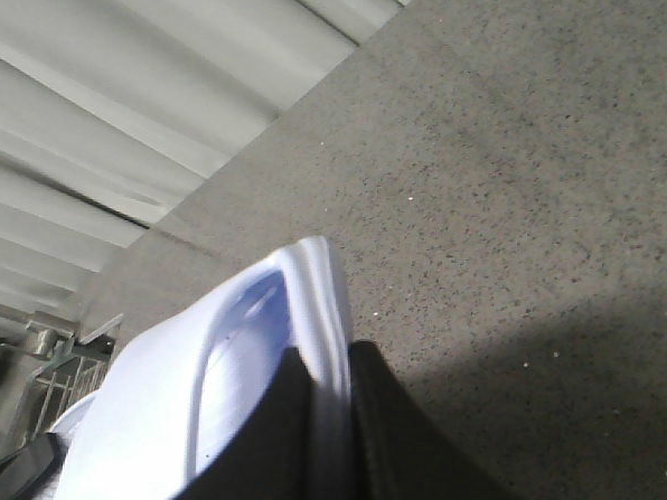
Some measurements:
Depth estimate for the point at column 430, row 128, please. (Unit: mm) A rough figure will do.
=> approx. 479 mm
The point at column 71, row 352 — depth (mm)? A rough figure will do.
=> approx. 1088 mm
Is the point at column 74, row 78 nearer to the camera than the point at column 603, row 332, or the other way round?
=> the point at column 603, row 332
